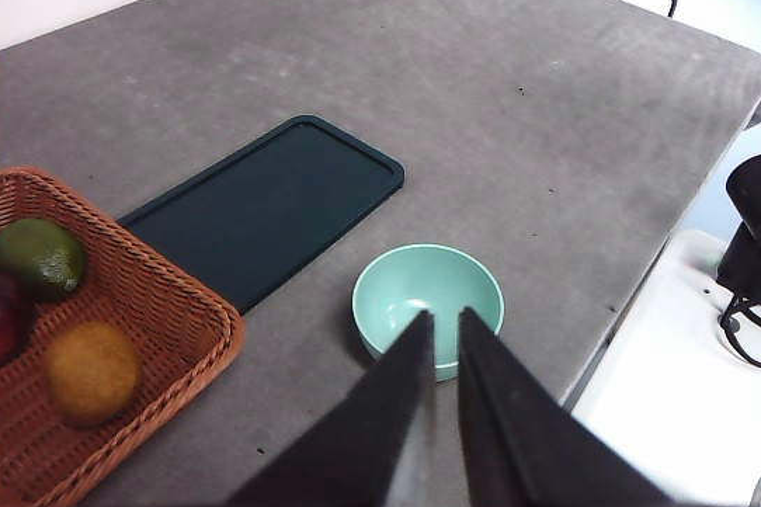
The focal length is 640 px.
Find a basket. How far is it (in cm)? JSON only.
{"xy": [186, 332], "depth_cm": 48.7}
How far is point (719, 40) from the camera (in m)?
1.021
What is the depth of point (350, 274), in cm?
58.7
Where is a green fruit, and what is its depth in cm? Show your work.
Position in the image: (32, 250)
Opposite edges: (6, 228), (77, 288)
Span in pixels = sqrt((77 - 6)^2 + (288 - 228)^2) = 93 px
Real span: about 7.3 cm
Depth = focal length * real span / span in pixels = 640 * 7.3 / 93 = 50.2 cm
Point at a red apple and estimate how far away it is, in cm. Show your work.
Position in the image: (10, 311)
Opposite edges: (11, 280), (11, 358)
Span in pixels = 358 - 280 = 78 px
Real span: about 5.8 cm
Depth = focal length * real span / span in pixels = 640 * 5.8 / 78 = 47.6 cm
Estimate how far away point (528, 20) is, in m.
1.006
